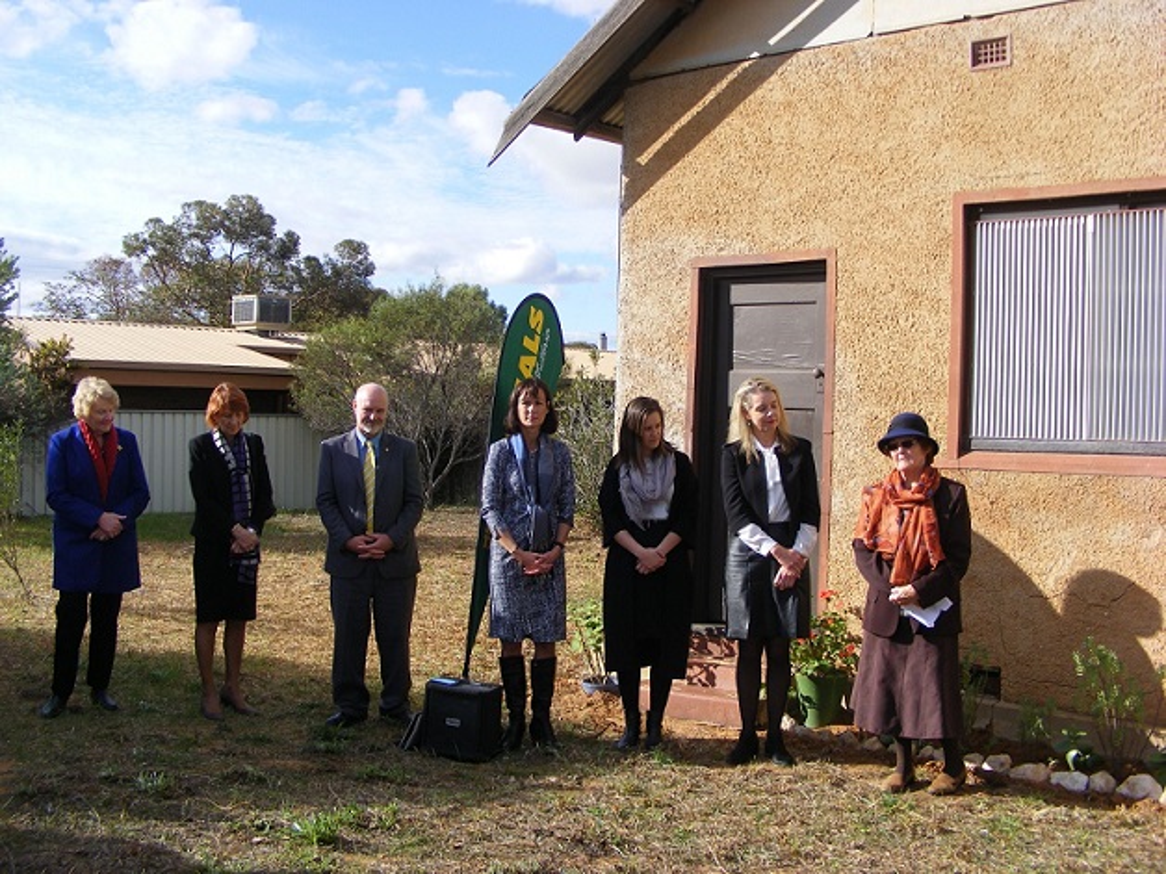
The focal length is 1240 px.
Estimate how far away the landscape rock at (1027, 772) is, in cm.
585.7
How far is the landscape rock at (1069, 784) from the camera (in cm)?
571.9
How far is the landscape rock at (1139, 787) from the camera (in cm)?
557.0
